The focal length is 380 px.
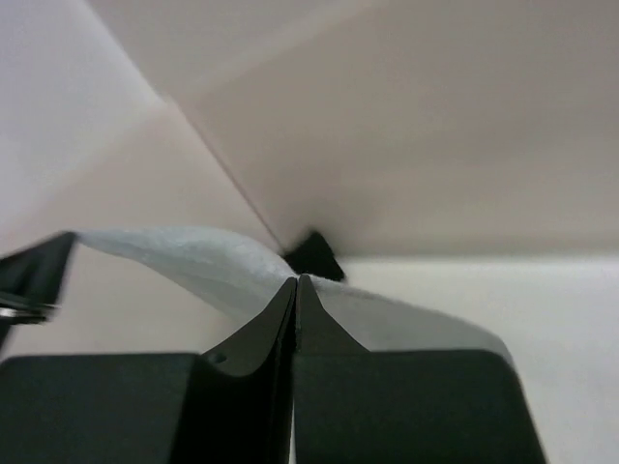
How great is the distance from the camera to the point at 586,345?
0.580m

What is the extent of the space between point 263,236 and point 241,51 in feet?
1.875

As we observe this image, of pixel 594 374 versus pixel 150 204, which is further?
pixel 150 204

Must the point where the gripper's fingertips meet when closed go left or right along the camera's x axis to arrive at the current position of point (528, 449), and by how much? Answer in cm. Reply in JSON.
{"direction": "right", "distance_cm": 2.2}

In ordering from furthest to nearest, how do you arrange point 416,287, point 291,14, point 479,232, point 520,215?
point 416,287 → point 479,232 → point 520,215 → point 291,14

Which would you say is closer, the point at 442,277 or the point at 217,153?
the point at 442,277

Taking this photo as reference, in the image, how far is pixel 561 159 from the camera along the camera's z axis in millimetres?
593

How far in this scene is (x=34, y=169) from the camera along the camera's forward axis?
29.39 inches

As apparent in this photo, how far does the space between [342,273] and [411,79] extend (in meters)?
0.497

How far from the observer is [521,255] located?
2.498 ft

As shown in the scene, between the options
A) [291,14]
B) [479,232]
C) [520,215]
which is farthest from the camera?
[479,232]

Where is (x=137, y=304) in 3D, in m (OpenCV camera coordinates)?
(-0.397, 0.157, 0.866)

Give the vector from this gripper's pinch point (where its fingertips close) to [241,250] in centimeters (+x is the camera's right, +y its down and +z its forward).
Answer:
(-3.5, -1.0, 7.1)

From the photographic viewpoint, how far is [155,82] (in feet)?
3.006

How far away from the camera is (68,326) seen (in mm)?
756

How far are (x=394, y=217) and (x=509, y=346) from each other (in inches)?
14.03

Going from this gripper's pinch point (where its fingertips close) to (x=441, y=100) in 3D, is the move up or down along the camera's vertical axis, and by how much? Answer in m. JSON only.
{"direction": "up", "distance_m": 0.238}

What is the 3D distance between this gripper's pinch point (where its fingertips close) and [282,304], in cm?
3.7

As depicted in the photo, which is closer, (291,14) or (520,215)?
(291,14)

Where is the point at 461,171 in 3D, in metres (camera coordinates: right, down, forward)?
(0.275, -0.117, 0.693)

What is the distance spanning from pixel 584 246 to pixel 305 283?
746mm

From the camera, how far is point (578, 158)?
0.578 metres

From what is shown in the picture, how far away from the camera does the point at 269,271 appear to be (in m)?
0.213

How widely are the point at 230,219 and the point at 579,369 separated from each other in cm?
85.6

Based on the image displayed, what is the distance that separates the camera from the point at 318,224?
1031 mm

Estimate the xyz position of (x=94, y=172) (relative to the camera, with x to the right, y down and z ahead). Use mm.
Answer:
(-464, -135, 807)

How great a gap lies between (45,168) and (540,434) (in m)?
0.981
